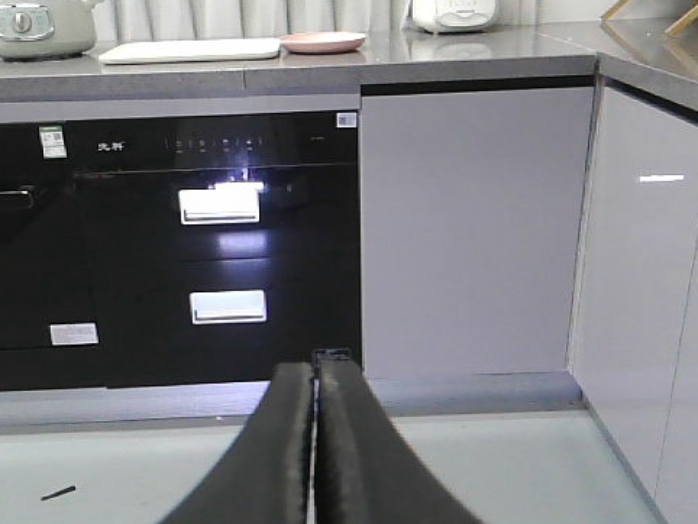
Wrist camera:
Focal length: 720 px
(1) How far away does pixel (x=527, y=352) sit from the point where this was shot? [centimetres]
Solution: 167.1 centimetres
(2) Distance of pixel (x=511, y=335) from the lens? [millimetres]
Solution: 1648 millimetres
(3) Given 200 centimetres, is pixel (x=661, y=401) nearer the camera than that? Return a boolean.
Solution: True
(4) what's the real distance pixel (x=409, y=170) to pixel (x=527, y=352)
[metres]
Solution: 0.526 metres
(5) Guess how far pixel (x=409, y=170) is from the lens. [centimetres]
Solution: 147.0 centimetres
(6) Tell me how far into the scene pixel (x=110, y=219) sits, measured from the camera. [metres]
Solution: 1.482 metres
